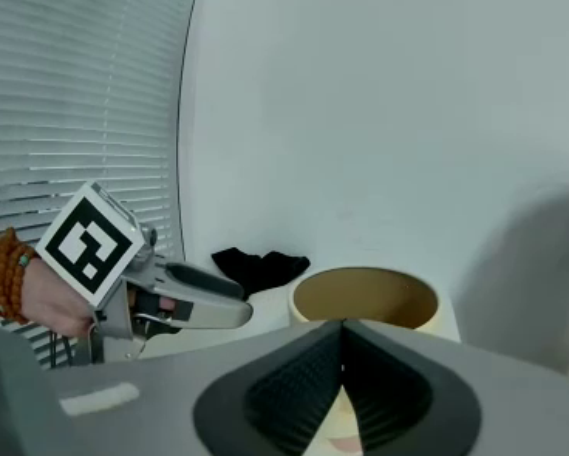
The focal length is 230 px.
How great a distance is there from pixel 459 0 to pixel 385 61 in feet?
0.968

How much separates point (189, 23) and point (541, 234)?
1051 mm

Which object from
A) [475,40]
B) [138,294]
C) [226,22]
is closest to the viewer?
[138,294]

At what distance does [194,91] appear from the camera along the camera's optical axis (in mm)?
510

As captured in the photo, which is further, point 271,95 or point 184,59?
point 271,95

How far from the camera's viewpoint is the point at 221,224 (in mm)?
649

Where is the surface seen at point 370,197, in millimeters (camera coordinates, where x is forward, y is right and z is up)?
(600, 232, 83)

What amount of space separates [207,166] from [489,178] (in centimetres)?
71.8

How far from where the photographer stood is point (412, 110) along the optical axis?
0.491m

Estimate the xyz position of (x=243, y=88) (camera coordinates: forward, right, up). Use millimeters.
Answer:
(653, -142, 417)

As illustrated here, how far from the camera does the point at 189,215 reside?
1.850ft

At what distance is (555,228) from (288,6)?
41.82 inches

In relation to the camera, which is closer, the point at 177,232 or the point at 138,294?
the point at 138,294

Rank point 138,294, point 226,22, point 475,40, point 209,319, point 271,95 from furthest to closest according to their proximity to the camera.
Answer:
point 271,95, point 226,22, point 475,40, point 209,319, point 138,294

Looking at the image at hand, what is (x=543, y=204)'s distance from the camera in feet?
1.171

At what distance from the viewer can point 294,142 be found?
68.3 centimetres

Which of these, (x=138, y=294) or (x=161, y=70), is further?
(x=161, y=70)

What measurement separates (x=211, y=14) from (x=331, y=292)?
715 millimetres

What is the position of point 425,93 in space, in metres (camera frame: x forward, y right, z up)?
(0.462, 0.349, 0.347)

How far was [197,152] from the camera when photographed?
0.553 metres

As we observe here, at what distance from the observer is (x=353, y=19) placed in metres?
0.506

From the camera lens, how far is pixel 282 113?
683 mm

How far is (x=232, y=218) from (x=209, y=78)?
15.01 inches
